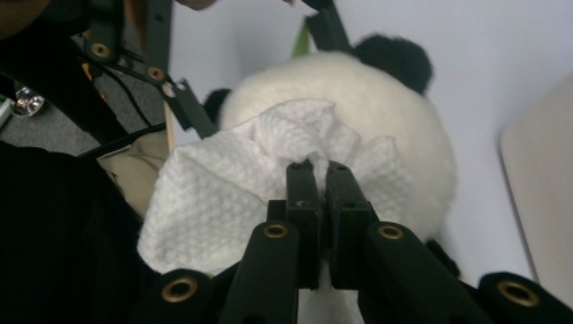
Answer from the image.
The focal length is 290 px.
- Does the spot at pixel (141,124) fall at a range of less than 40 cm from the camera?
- no
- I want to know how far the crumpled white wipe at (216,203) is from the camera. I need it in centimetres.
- 10.2 cm
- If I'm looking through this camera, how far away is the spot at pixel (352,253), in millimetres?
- 76 mm
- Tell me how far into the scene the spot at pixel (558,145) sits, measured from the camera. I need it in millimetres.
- 191 mm
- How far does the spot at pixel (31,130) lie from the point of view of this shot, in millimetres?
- 1099 mm
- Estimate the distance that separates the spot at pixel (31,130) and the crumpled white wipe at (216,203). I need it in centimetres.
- 137.4 cm
